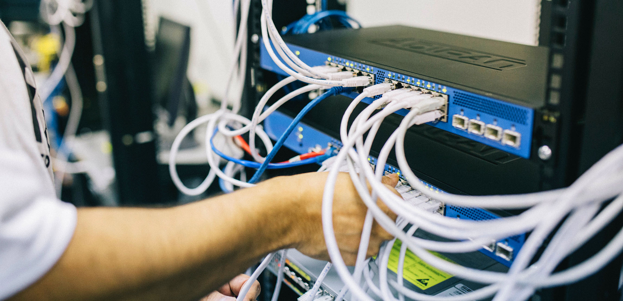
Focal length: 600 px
How wide should I open the fingers to get around the blue ethernet cable near (x=257, y=164), in inches? 0.2 inches.
Need to know how long the network switch near (x=442, y=76) is before moving on. [inches] 15.5 inches.
In this image, which is closer: the blue ethernet cable near (x=257, y=164) or the computer monitor in background near (x=173, y=70)? The blue ethernet cable.
Find the distance between the network switch near (x=442, y=76) and the camera. [inches] 31.1 inches.
